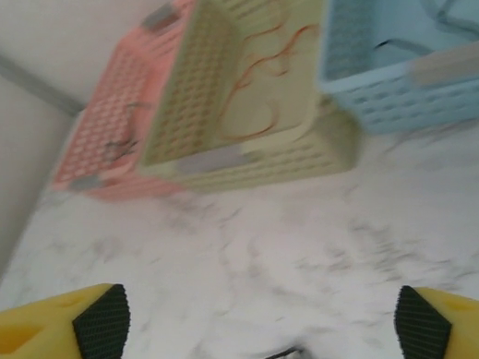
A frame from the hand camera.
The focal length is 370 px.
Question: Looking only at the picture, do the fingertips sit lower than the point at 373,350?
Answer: Nope.

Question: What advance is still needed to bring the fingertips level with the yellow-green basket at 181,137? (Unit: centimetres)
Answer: For the fingertips to be even with the yellow-green basket at 181,137, the arm must advance 32.0 cm.

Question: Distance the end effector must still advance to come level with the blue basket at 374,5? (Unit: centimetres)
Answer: Depth-wise, along the approach, the blue basket at 374,5 lies in front of the fingers by 33.7 cm.

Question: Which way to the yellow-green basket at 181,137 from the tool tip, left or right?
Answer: Relative to the end effector, the yellow-green basket at 181,137 falls on the left.

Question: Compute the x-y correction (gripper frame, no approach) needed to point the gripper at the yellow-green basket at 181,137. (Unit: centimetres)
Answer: The in-plane displacement from the gripper axis to the yellow-green basket at 181,137 amounts to 9.4 cm left and 8.4 cm down.

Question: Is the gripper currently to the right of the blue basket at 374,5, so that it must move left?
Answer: Nope.

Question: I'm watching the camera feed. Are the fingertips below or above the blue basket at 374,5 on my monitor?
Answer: The fingertips appear below the blue basket at 374,5 in the picture.

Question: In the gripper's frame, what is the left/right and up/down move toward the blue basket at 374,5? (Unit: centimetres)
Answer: To line the gripper up with the blue basket at 374,5 in its own frame, it should move 11.3 cm right and 5.6 cm up.

